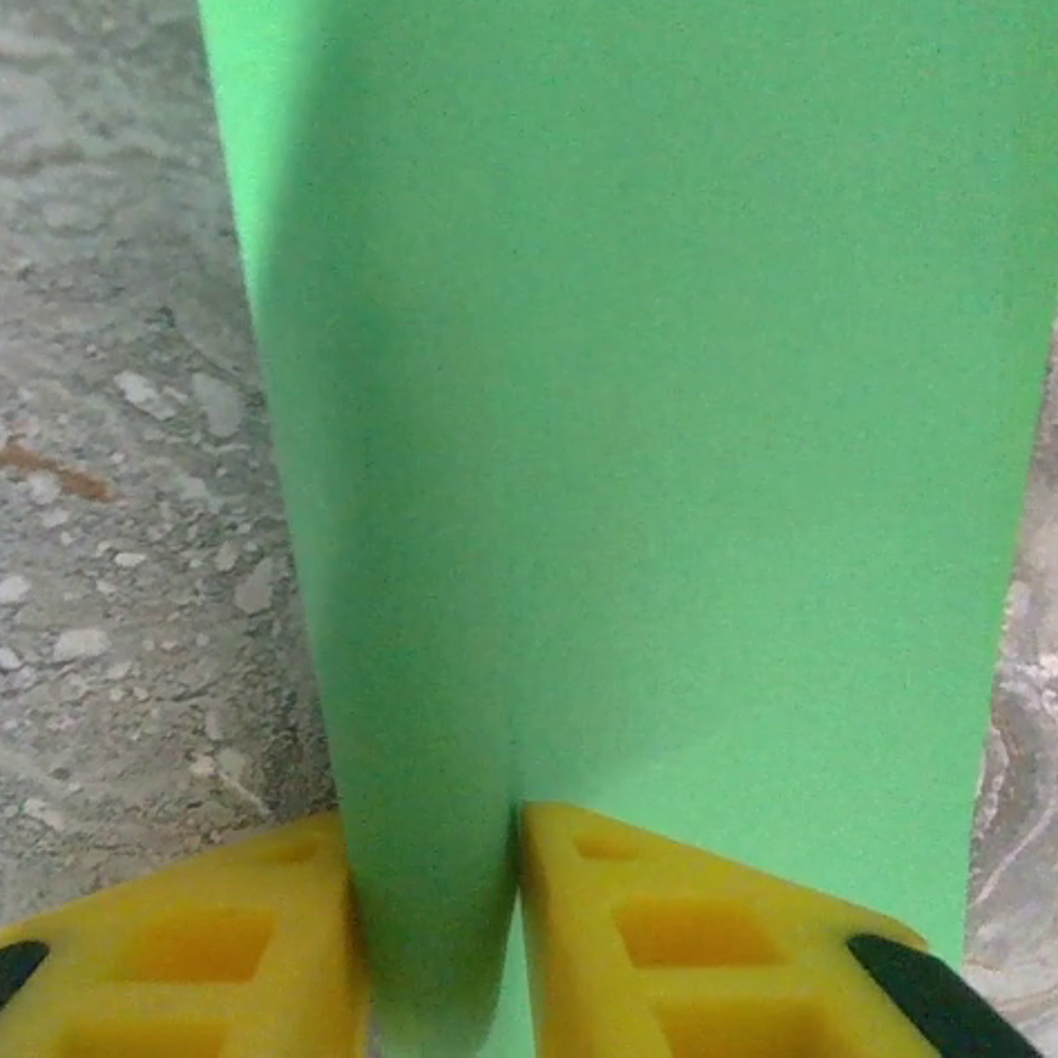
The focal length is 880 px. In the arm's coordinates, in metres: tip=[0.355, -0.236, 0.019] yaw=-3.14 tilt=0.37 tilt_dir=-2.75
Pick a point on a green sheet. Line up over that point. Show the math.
Green sheet: at (655, 289)
Spot straight below the gripper: (442, 853)
Error right in the picture ~ 0.021 m
Error up in the picture ~ 0.058 m
Picture right, in the arm's axes = (cos(yaw), sin(yaw)) = (cos(-3.14), sin(-3.14)) = (-1.000, -0.002)
Picture up, in the arm's axes = (-sin(yaw), cos(yaw)) = (0.002, -1.000)
Move = error right * picture right + error up * picture up = 0.021 * (-1.000, -0.002) + 0.058 * (0.002, -1.000) = (-0.021, -0.058) m
Goal = tip + move = (0.355, -0.236) + (-0.021, -0.058) = (0.334, -0.294) m
Length of the move = sqrt((-0.021)**2 + (-0.058)**2) = 0.062 m
Lined up before the move (within 0.02 m)? 0.062 >= 0.02, so no
